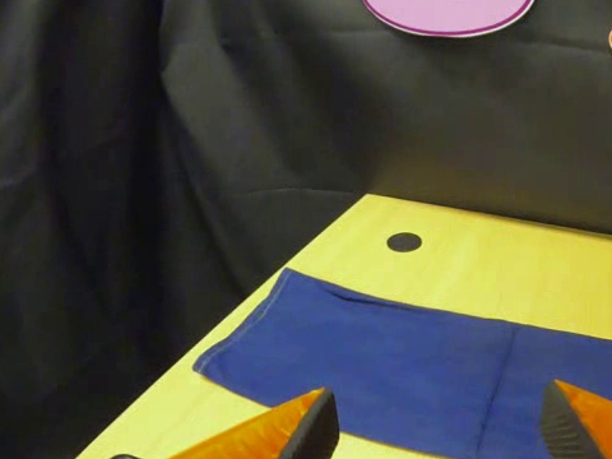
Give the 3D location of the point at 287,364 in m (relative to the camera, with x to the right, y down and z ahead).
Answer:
(-0.029, 0.174, 0.451)

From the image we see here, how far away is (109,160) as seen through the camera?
736 millimetres

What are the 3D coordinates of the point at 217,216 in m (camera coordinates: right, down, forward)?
(-0.211, -0.034, 0.947)

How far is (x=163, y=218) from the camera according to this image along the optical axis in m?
0.89

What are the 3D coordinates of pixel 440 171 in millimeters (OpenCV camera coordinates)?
(221, -111, 644)

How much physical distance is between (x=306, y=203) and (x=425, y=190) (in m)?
0.28

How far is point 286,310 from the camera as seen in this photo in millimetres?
531

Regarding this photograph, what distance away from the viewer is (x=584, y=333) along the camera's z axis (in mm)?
375

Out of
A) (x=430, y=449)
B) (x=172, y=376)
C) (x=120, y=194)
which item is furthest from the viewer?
(x=120, y=194)

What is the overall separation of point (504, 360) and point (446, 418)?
10.1cm

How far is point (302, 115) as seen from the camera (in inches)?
29.31

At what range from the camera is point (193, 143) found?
0.86 meters

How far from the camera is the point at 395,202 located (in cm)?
75.1

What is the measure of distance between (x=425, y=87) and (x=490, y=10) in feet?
0.56

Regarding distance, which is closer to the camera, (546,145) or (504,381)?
(504,381)

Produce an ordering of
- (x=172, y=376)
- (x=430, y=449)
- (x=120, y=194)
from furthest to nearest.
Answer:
(x=120, y=194) → (x=172, y=376) → (x=430, y=449)

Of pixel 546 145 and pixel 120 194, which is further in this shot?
pixel 120 194

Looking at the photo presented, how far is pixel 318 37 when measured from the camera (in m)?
0.62

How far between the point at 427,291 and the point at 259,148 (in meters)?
0.50

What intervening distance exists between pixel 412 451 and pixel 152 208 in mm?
744

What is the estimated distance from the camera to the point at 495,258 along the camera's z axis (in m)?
0.54

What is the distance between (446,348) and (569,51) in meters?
0.46

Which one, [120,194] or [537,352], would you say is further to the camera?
[120,194]
